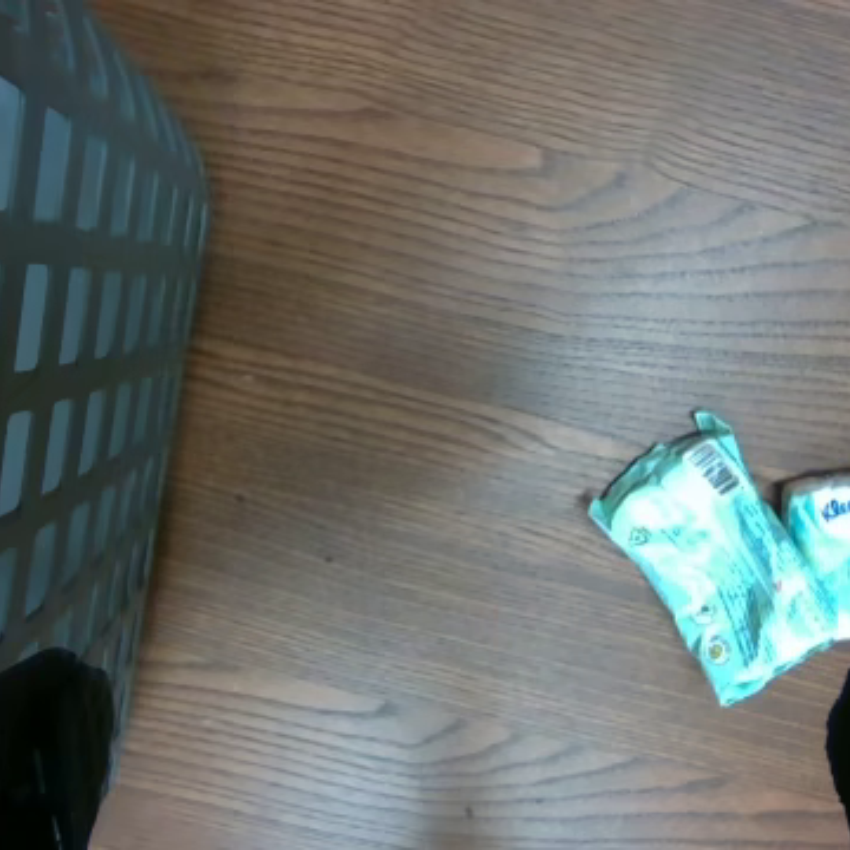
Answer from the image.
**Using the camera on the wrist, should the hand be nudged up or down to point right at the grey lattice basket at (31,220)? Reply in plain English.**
The gripper should go up.

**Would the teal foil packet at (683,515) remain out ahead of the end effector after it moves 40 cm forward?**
No.

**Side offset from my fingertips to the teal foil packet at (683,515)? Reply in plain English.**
Close to 10.2 cm right.

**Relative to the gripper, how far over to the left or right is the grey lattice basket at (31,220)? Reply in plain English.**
From here, 9.7 cm left.

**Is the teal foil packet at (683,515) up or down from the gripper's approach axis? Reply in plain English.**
Go down.

